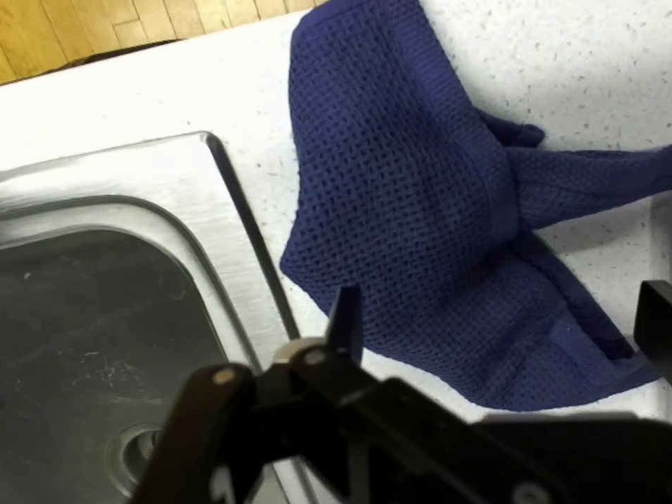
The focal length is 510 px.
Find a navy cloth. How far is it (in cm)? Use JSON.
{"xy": [431, 186], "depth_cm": 22.8}
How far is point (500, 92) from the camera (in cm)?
25.9
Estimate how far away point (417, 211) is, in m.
0.227
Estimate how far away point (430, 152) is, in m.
0.229
